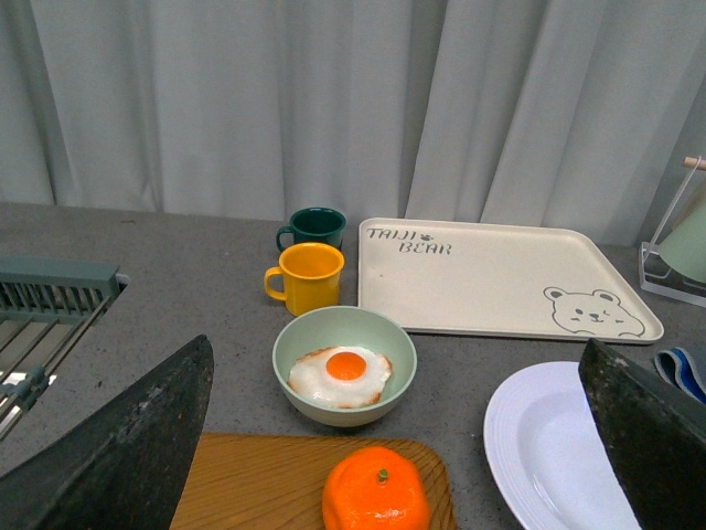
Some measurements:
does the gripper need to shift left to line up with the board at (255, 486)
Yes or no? yes
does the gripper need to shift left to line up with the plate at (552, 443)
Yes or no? no
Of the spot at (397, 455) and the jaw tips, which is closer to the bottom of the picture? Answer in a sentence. The spot at (397, 455) is closer to the bottom edge than the jaw tips.
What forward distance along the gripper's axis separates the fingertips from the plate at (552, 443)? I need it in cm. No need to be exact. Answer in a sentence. The along-axis distance from the fingertips to the plate at (552, 443) works out to 19 cm.
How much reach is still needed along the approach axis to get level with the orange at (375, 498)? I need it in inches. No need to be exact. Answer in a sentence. The forward distance from the fingertips along the gripper's pointing direction to the orange at (375, 498) is 4 in.
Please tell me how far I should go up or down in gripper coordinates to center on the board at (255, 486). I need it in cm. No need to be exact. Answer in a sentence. The up/down offset of the board at (255, 486) from the tool axis, in the tool frame, is 25 cm down.
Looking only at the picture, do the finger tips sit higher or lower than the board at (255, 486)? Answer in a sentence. In the picture, the finger tips appear higher than the board at (255, 486).
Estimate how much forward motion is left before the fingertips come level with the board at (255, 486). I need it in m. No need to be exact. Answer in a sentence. The approach-axis offset between the TCP and the board at (255, 486) is 0.14 m.
